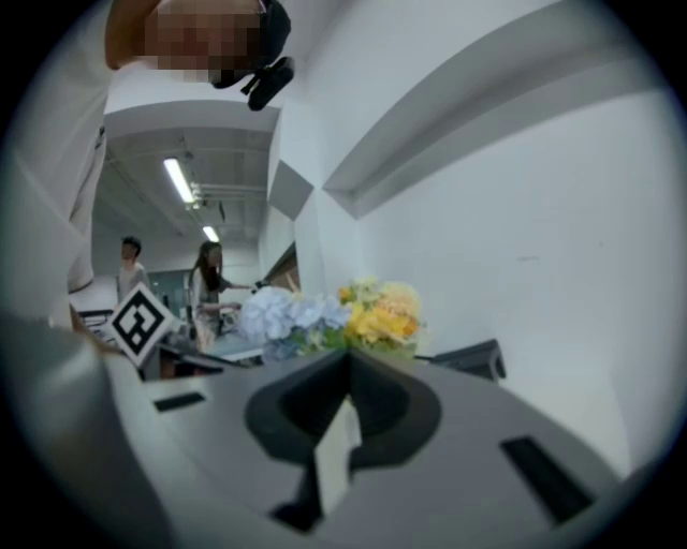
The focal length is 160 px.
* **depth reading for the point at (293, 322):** 10.9 cm
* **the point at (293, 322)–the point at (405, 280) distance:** 48.8 cm
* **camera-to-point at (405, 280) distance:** 53.7 cm
